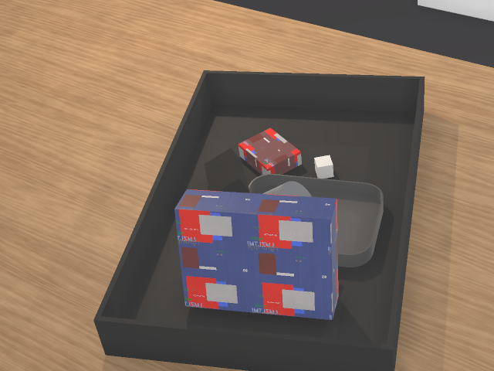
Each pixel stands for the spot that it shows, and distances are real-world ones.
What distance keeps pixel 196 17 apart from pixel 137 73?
228 millimetres

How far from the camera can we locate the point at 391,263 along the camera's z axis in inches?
51.57

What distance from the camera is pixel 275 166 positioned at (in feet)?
4.826

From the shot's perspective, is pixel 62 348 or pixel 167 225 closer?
pixel 62 348

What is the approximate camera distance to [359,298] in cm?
126.5

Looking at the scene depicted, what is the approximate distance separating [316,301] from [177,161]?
1.294ft

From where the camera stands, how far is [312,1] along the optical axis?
3.250 m

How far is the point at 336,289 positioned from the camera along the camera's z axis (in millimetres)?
1249

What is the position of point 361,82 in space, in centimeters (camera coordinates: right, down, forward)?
(20.2, -18.2, 156.2)

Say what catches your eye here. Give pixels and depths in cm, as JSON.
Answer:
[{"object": "box", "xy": [258, 253], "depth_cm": 120.0}]

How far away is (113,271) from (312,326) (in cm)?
33.1

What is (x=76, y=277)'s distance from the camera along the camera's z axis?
1365 mm

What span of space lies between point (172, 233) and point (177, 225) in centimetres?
20.4

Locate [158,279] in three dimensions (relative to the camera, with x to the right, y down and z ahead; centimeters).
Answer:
(-13.4, 14.2, 133.8)

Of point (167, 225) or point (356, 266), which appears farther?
point (167, 225)

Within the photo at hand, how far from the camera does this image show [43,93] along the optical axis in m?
1.768

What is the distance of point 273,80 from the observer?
160.1 cm

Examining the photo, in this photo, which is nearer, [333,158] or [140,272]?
[140,272]
